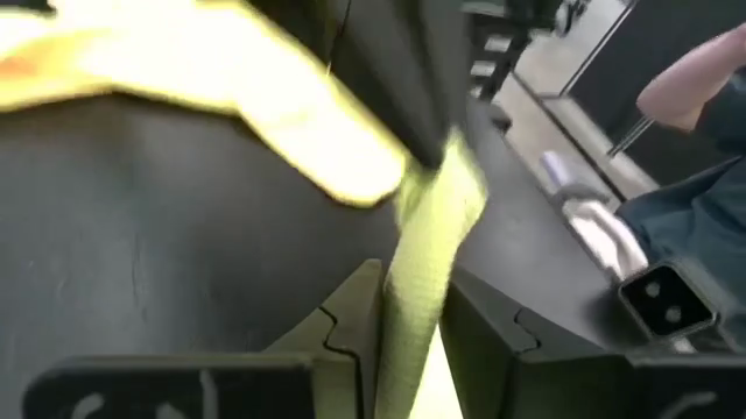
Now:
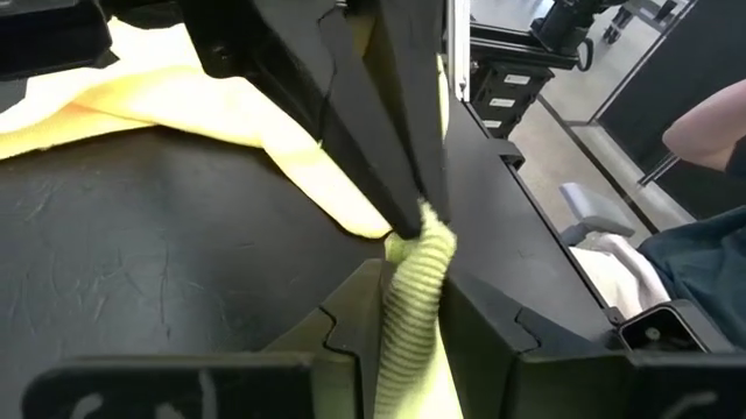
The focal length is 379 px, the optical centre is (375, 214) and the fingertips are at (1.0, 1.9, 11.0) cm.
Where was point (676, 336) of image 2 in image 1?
[677, 290]
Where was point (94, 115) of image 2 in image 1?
[40, 78]
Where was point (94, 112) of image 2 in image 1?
[39, 74]
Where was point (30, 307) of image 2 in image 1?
out of view
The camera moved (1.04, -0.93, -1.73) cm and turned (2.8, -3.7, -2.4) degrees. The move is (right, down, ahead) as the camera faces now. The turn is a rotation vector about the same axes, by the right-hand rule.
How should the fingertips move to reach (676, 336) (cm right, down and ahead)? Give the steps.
Match in image 1: (677, 290)
Lens distortion: small
With the camera's turn undone = (677, 290) rotated by (-2.8, 3.7, 2.4) degrees = (719, 328)
Disparity in x = 719 - 676 = 43 px
Pixels from centre = 719 - 375 = 344 px
Depth = (focal length * move right - pixels from centre * move ahead) / disparity = (379 * 1.04 - 344 * (-1.73)) / 43 = (394.16 - (-595.12)) / 43 = 989.28 / 43 = 23.0 cm
Right of the camera ≈ 18.5 cm
Down from the camera ≈ 7.6 cm
Offset = (right, down, depth) - fingertips = (18.5, 7.6, 23.0) - (1.0, 1.9, 11.0) = (17.5, 5.7, 12.0) cm
Would the fingertips close on that exact spot? no
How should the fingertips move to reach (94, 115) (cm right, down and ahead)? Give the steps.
Match in image 1: (40, 78)
Lens distortion: small
With the camera's turn undone = (40, 78) rotated by (-2.8, 3.7, 2.4) degrees = (91, 93)
Disparity in y = 93 - 115 = -22 px
Pixels from centre = 93 - 214 = -121 px
Depth = (focal length * move down - pixels from centre * move ahead) / disparity = (379 * (-0.93) - (-121) * (-1.73)) / (-22) = (-352.47 - 209.33) / (-22) = -561.8 / (-22) = 25.5 cm
Right of the camera ≈ -19.2 cm
Down from the camera ≈ -6.7 cm
Offset = (right, down, depth) - fingertips = (-19.2, -6.7, 25.5) - (1.0, 1.9, 11.0) = (-20.2, -8.6, 14.5) cm
Would the fingertips close on that exact spot? no
